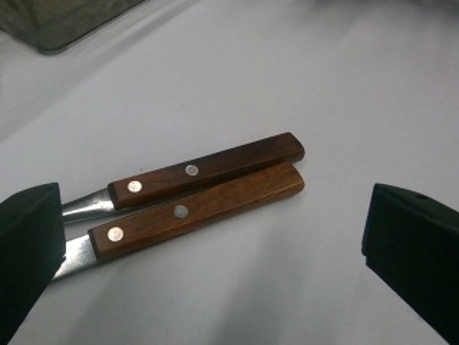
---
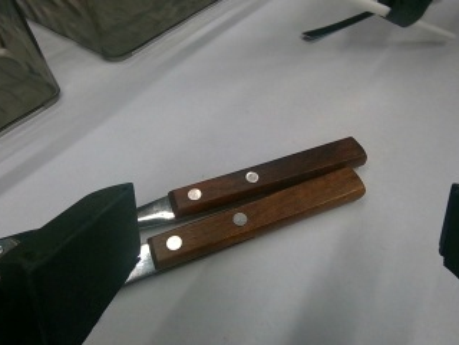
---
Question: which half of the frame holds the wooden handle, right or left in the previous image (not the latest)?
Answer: left

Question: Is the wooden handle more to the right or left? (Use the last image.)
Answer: right

